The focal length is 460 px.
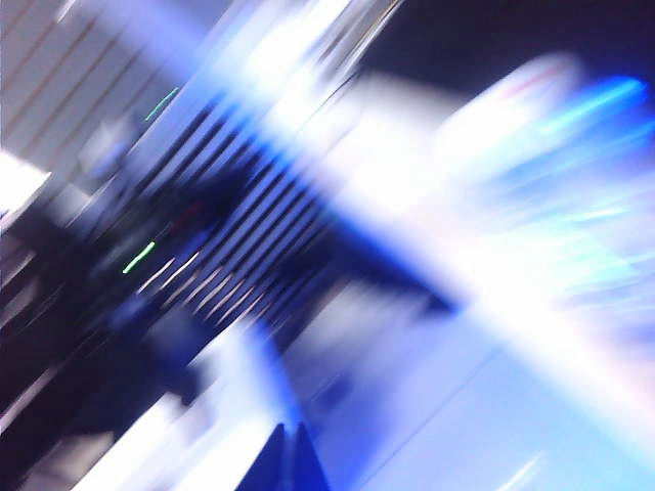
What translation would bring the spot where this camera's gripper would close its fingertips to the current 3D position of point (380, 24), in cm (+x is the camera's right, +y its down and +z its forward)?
(6.7, -30.8, 47.9)

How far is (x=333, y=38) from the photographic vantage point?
0.667m

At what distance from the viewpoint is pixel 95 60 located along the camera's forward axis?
2.622 ft

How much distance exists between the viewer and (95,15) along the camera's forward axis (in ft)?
2.565

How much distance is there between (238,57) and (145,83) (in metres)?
0.182

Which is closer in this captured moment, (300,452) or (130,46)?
(300,452)

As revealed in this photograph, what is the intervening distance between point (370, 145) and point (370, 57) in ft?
0.324

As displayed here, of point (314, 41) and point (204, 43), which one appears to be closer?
point (314, 41)

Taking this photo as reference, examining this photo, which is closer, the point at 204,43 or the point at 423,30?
the point at 423,30

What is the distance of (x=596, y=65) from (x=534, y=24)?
7.4cm

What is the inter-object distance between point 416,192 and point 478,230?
101mm

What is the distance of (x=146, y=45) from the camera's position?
80.9 cm

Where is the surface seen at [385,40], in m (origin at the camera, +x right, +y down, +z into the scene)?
(0.053, -0.207, 0.475)

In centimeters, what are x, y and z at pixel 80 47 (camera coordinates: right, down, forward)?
(-42.7, -33.2, 78.9)

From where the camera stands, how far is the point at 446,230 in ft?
1.310

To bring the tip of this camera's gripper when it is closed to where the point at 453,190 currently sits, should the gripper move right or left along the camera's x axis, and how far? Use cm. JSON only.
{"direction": "right", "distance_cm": 11.3}

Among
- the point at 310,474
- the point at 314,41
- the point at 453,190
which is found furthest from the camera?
the point at 314,41

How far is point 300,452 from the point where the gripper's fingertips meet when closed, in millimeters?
11

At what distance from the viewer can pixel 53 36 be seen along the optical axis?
2.547 ft

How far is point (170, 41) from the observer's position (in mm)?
807

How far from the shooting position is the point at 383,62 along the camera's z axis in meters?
0.455

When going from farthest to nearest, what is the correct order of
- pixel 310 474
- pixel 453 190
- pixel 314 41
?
pixel 314 41 → pixel 453 190 → pixel 310 474

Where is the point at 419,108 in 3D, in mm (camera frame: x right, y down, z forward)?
(93, -147, 507)

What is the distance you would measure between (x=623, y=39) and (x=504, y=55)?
3.20 inches

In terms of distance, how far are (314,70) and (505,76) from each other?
40.5 centimetres

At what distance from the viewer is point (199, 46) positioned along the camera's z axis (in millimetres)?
825
